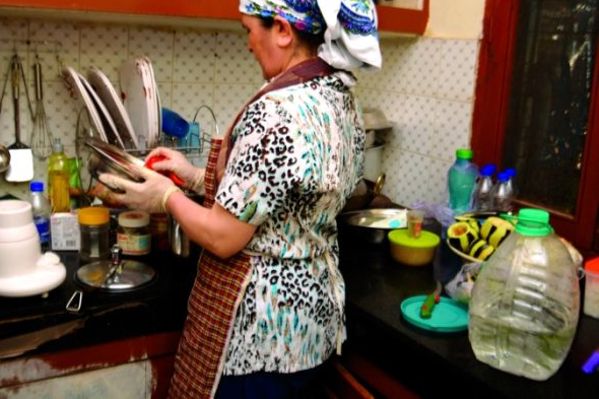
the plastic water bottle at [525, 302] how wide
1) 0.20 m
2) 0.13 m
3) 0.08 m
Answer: 1
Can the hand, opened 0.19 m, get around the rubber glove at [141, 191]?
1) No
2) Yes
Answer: 2
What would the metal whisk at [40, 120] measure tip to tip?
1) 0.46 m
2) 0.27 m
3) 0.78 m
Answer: 2
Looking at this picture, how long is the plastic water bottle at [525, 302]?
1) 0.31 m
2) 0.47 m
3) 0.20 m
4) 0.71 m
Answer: 1
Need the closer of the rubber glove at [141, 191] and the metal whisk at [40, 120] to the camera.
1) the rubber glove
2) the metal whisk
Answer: 1
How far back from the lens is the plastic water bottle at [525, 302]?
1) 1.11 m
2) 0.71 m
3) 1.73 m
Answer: 3
